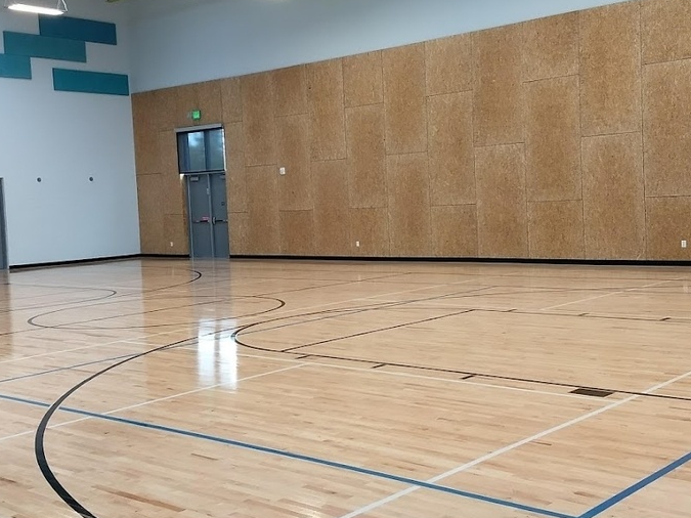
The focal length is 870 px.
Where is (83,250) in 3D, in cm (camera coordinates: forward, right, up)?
(2550, -772, 26)

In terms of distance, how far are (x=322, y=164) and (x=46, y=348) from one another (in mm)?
12711

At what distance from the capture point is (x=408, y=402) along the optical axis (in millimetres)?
6332

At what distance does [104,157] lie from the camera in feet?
84.9

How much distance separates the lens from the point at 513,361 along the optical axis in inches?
301

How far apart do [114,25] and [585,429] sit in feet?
77.4

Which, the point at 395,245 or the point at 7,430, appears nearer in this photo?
the point at 7,430

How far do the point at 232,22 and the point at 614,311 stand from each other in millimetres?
15791

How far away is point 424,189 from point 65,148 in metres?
11.3

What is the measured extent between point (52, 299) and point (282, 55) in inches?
381

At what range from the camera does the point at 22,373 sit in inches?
322

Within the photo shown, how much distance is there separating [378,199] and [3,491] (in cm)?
1623

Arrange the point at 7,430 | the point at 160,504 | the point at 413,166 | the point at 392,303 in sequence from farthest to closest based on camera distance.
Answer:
the point at 413,166, the point at 392,303, the point at 7,430, the point at 160,504

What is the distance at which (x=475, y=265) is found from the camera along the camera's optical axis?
18.3m

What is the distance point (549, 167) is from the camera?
1742 cm

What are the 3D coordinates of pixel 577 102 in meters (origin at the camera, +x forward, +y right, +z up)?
(16.94, 4.49, 3.02)

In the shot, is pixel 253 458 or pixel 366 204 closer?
pixel 253 458

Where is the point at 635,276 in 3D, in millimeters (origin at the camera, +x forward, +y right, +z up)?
(14432, 4736, -288)

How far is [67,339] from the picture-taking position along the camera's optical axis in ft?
33.6

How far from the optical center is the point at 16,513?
4353 millimetres

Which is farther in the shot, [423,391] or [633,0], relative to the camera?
[633,0]

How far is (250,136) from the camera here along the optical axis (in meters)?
23.1

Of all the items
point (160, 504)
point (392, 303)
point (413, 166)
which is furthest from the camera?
point (413, 166)
